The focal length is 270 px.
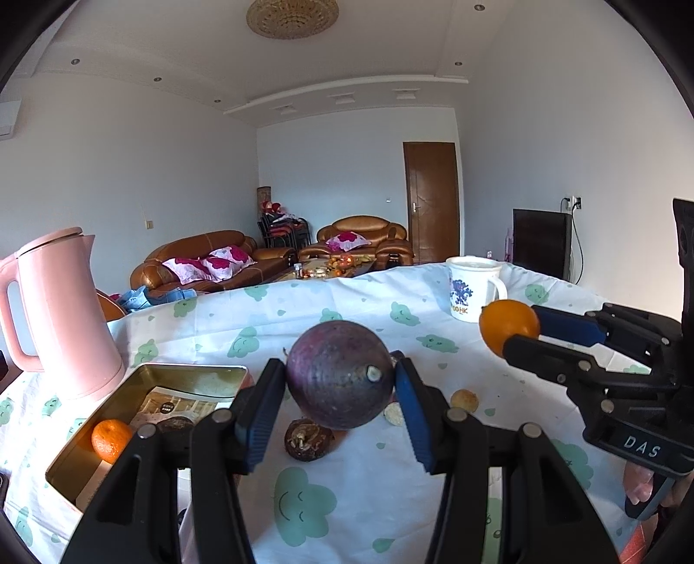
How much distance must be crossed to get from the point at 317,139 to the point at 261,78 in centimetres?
163.3

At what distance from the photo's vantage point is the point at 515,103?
1675mm

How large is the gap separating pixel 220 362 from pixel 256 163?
4823mm

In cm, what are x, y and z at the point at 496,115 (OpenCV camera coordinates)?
(181.3, -209.7, 212.9)

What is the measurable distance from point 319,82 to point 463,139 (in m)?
2.358

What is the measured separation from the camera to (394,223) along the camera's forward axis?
12.683ft

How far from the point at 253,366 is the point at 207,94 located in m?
3.876

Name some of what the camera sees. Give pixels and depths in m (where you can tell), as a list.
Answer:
- round dark purple fruit [338, 373]: 0.100 m
- brown dried fruit [309, 441]: 0.184 m
- open gold tin box [191, 374]: 0.247 m
- pink kettle [65, 313]

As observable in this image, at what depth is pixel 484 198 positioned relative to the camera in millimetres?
2992

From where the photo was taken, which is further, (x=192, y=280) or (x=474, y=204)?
(x=474, y=204)

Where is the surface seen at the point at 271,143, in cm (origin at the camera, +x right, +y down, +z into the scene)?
(-122.9, -276.4, 411.4)

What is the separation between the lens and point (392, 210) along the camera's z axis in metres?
4.114

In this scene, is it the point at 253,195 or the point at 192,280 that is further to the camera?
the point at 253,195

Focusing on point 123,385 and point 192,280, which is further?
point 192,280

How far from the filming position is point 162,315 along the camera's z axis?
382mm

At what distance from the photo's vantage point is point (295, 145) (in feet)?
13.305

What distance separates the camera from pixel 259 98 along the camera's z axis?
9.882 feet

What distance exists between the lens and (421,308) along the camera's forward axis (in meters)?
0.462
